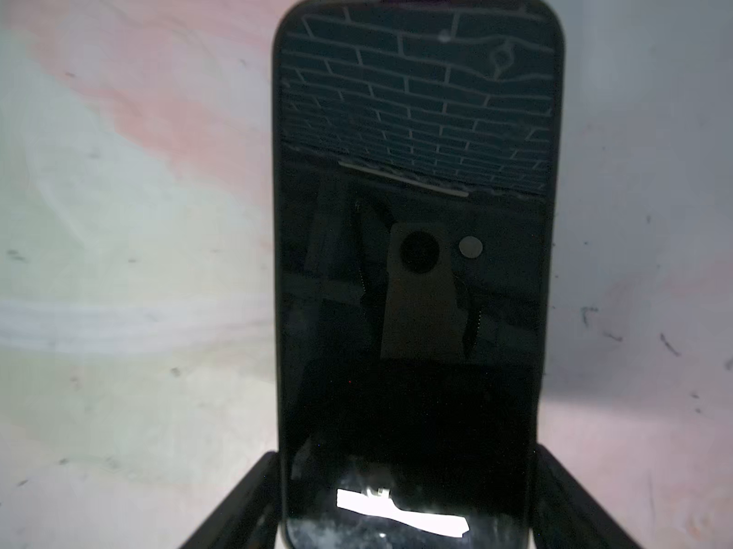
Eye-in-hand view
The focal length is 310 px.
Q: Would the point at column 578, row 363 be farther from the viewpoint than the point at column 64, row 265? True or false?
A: False.
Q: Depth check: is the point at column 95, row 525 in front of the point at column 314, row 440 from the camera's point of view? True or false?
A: False.
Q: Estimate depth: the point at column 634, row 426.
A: 10.5 cm.
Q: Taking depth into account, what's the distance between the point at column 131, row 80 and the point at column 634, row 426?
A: 22.0 cm.
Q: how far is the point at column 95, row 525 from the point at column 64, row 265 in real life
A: 10.6 cm.
